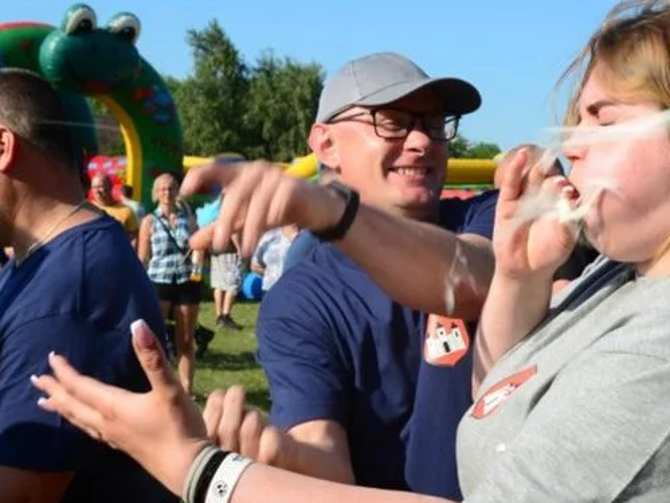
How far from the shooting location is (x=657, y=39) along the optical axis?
1.43 metres

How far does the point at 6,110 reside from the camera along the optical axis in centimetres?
246

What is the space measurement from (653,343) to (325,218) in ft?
2.06

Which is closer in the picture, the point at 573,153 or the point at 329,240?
the point at 573,153

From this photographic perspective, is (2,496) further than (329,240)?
Yes

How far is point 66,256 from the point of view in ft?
7.57

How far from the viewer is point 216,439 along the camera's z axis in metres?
1.53

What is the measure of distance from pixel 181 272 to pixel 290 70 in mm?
7730

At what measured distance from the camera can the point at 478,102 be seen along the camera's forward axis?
270 cm

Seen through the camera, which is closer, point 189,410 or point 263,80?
point 189,410

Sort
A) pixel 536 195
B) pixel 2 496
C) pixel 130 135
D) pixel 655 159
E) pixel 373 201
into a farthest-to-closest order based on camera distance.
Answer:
1. pixel 130 135
2. pixel 373 201
3. pixel 2 496
4. pixel 536 195
5. pixel 655 159

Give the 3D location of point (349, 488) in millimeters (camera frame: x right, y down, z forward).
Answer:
(17, 275, 1335)

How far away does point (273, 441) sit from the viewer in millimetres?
1673

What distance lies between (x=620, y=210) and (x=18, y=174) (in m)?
1.47

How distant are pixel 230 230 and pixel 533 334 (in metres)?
0.48

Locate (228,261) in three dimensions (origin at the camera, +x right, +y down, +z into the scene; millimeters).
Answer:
(-1336, 127, 14546)

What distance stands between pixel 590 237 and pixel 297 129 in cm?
128

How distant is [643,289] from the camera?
1394 millimetres

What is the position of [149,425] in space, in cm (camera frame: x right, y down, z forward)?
(-23, 21, 141)

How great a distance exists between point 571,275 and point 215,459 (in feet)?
3.15

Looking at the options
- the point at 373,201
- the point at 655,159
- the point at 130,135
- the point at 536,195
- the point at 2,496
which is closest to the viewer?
the point at 655,159

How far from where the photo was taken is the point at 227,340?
14.0 metres

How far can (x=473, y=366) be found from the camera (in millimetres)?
2040
